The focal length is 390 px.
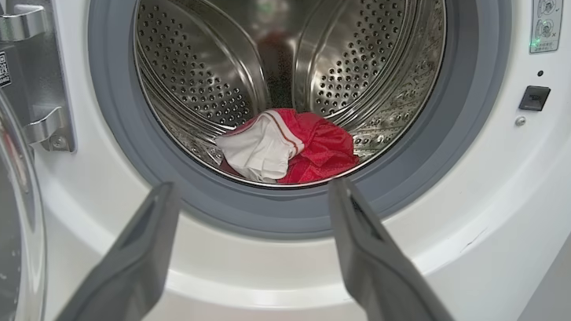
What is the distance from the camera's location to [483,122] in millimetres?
327

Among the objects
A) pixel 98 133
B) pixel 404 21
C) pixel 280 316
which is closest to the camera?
pixel 98 133

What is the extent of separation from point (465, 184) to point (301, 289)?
0.186 meters

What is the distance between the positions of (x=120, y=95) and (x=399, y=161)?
0.818 ft

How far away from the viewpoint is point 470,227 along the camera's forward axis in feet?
1.226

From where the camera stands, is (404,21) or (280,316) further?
(404,21)

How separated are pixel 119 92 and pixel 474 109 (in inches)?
10.95

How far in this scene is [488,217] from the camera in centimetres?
36.6

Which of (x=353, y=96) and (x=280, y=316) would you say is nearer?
(x=280, y=316)

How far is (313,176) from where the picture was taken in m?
0.439

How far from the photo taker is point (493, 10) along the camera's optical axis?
0.274 m

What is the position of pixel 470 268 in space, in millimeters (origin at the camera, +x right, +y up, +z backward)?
(179, -105, -394)

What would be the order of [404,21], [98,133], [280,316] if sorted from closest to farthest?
1. [98,133]
2. [280,316]
3. [404,21]

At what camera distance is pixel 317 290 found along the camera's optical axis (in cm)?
40.1

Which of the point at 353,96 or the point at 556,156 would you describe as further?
the point at 353,96

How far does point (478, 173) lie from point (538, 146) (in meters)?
0.053

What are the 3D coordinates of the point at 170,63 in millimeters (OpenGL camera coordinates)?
(-185, 156, -598)

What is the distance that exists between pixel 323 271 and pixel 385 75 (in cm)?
37.4

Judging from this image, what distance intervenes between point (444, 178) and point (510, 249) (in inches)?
4.10

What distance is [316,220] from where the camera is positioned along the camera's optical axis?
0.363 meters

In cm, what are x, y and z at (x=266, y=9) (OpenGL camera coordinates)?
(-2.9, 22.5, -55.4)

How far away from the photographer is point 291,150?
0.449 meters

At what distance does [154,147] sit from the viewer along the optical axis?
1.008 ft
